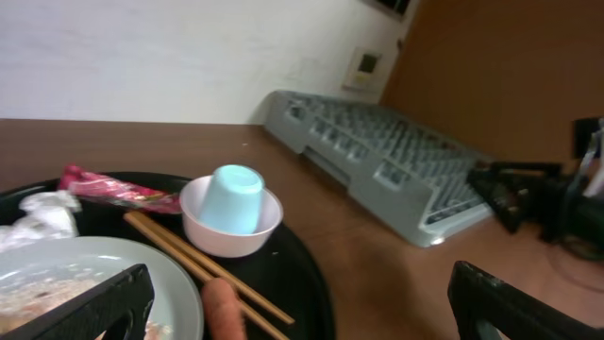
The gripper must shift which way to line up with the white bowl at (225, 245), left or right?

Left, no doubt.

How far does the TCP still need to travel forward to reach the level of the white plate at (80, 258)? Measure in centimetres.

I'd say 15 cm.

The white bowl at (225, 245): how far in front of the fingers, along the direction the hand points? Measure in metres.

0.19 m ahead.

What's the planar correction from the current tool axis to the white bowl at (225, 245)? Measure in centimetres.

Aligning the claw with the white bowl at (225, 245) in the end effector's frame takes 9 cm left and 15 cm down.

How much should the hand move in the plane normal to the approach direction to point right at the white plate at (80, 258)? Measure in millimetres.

Move the gripper 208 mm left and 127 mm down.

